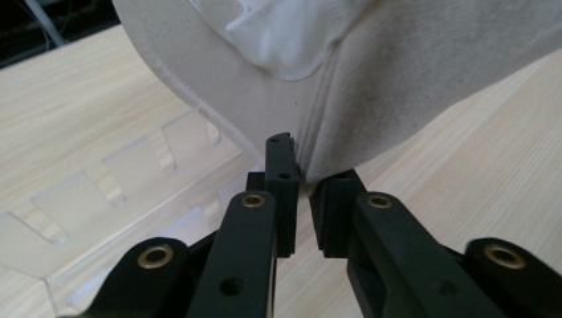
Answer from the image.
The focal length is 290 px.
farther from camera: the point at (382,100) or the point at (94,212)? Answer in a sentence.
Depth comparison of the point at (382,100) and the point at (94,212): the farther is the point at (94,212).
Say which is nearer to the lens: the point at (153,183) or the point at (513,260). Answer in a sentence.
Looking at the point at (153,183) and the point at (513,260), what sits nearer the lens is the point at (513,260).
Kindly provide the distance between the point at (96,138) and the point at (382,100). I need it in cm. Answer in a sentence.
The actual distance between the point at (96,138) and the point at (382,100) is close to 26.9 cm.
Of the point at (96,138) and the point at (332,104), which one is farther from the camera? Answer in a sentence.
Between the point at (332,104) and the point at (96,138), the object deeper in the scene is the point at (96,138).
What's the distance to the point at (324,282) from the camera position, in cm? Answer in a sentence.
The range from the camera to the point at (324,282) is 18.5 cm.
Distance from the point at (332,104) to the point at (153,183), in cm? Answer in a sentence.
The distance of the point at (153,183) from the point at (332,104) is about 15.9 cm.
